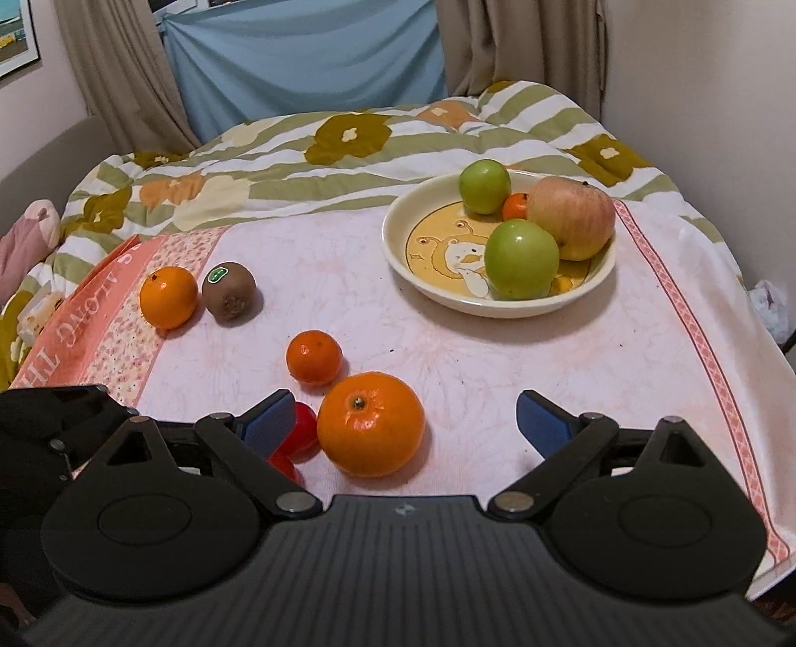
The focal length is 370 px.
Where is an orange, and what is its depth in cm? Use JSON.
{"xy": [371, 418], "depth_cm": 18.0}
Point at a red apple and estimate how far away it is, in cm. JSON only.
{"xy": [576, 212], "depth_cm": 24.1}
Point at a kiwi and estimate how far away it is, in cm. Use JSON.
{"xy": [228, 286], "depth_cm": 28.1}
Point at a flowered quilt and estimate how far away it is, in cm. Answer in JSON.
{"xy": [313, 162], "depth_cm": 92.3}
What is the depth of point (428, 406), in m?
0.224
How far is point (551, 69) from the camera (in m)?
1.124
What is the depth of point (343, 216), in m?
0.393
